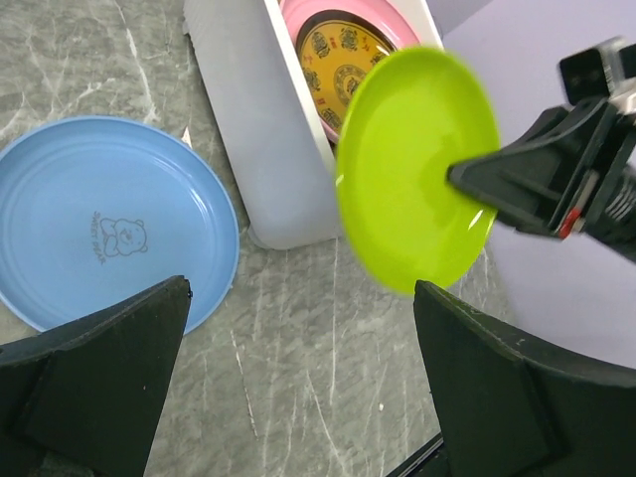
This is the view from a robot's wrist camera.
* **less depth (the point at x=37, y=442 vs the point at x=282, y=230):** The point at x=37, y=442
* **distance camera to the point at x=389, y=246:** 244 mm
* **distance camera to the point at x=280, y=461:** 375 mm
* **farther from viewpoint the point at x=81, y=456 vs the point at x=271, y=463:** The point at x=271, y=463
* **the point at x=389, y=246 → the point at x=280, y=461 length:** 261 mm
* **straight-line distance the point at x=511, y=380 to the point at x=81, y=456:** 90 mm
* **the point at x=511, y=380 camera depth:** 74 mm
